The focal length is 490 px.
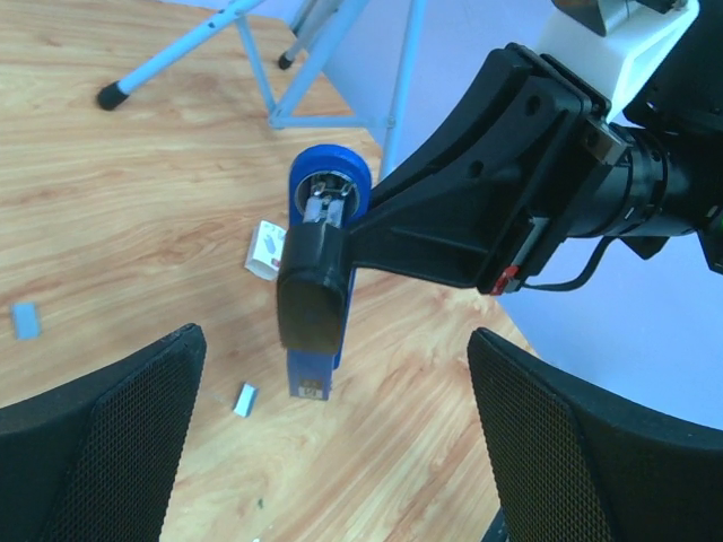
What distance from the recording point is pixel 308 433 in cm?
39.7

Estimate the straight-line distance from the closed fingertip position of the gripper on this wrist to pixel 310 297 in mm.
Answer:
30

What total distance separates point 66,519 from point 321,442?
34.3 centimetres

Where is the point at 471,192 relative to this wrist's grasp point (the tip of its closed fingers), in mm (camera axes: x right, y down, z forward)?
(57, -55, 72)

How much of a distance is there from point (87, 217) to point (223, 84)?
11.10 inches

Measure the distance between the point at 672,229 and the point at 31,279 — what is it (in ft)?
1.308

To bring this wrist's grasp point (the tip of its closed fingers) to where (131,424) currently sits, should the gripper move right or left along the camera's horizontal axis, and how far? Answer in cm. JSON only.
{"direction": "left", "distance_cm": 3.8}

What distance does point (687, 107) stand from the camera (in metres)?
0.229

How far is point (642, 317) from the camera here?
0.650m

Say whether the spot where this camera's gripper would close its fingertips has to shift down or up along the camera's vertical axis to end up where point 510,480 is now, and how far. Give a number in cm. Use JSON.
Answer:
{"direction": "down", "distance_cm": 2.9}

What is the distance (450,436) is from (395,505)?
10.8cm

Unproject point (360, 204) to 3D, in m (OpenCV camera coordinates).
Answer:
(-0.001, -0.030, 0.219)

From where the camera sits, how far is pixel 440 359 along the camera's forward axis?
0.553 meters

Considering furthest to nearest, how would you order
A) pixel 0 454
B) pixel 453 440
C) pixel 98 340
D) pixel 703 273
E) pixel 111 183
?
1. pixel 703 273
2. pixel 453 440
3. pixel 111 183
4. pixel 98 340
5. pixel 0 454

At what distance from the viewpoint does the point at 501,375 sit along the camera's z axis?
4.81 inches

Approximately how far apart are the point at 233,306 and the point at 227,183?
0.147 m

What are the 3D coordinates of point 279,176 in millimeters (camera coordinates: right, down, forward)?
(-95, -108, 557)

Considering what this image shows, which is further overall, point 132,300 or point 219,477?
point 132,300

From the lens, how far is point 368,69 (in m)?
0.765

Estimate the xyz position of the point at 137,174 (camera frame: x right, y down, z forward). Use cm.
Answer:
(-20.4, -8.8, 43.3)

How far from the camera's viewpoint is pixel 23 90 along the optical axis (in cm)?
40.6

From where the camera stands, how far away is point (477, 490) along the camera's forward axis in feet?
1.565

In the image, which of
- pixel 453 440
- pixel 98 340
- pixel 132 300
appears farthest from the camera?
pixel 453 440

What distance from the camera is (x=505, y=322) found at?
0.683 m

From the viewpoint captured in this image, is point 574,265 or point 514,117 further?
point 574,265
